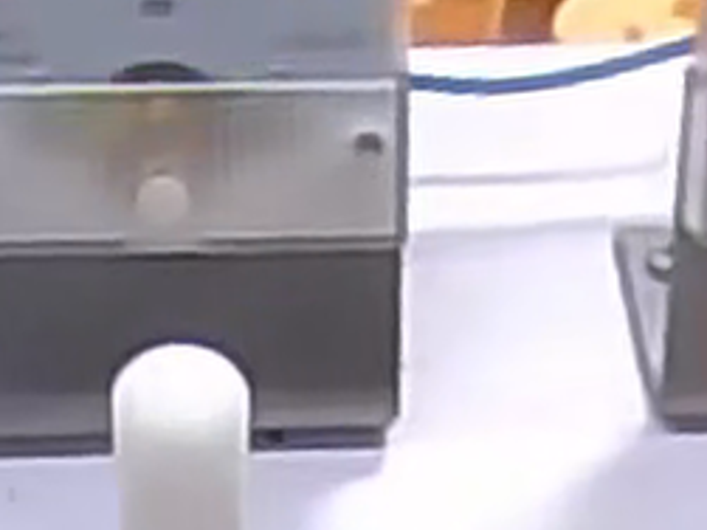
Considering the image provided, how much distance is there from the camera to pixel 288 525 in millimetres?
299

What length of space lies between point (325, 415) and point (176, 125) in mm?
47

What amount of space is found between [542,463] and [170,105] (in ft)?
0.237

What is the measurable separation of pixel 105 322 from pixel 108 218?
0.060 ft

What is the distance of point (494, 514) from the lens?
30.4cm

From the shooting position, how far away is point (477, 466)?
312 mm

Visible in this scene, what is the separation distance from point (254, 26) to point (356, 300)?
4.0 centimetres

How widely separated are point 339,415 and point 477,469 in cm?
2.1

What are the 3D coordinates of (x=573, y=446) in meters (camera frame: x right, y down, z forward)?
(0.030, 0.025, 0.315)

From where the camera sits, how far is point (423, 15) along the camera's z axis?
415 mm

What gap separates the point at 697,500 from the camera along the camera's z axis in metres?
0.306

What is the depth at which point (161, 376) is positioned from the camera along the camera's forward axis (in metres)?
0.238

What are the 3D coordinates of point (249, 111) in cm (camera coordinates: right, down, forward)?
(-1.3, -2.0, 29.2)

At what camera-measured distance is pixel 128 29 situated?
0.289 meters

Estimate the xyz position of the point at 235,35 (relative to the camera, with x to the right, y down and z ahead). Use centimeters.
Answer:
(-1.5, -2.9, 29.0)

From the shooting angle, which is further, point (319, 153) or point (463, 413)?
point (463, 413)

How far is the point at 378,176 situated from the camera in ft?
0.954

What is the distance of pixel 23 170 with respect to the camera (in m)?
0.286
